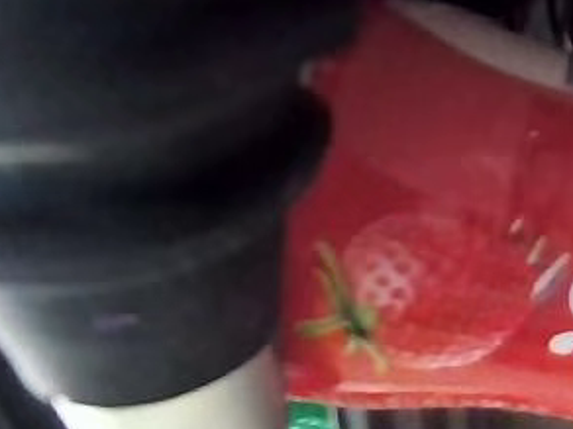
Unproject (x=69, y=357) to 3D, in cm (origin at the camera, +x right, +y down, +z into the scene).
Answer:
(-2.3, 1.6, 6.7)

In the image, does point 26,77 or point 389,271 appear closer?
point 26,77

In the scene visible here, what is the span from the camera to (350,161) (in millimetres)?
77

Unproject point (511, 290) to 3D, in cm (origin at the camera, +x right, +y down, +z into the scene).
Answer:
(2.9, 1.0, 7.4)

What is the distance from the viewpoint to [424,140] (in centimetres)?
7.8

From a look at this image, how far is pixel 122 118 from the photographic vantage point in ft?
0.174

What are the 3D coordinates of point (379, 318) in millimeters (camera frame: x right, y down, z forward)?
(12, 14, 76)

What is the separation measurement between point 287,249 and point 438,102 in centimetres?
2.8

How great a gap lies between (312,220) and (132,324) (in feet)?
0.083

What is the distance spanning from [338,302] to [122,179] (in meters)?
0.032

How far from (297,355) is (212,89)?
39 millimetres

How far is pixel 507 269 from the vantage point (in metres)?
0.074

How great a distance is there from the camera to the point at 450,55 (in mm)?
81

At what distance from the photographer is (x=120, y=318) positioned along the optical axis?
2.52 inches

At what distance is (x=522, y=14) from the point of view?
0.095 meters

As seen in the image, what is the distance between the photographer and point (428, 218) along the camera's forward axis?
7.6 centimetres

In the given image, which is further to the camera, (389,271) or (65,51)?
(389,271)

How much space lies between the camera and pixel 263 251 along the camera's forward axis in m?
0.068

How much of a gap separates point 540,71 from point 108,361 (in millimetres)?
67

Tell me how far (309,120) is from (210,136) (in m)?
0.012
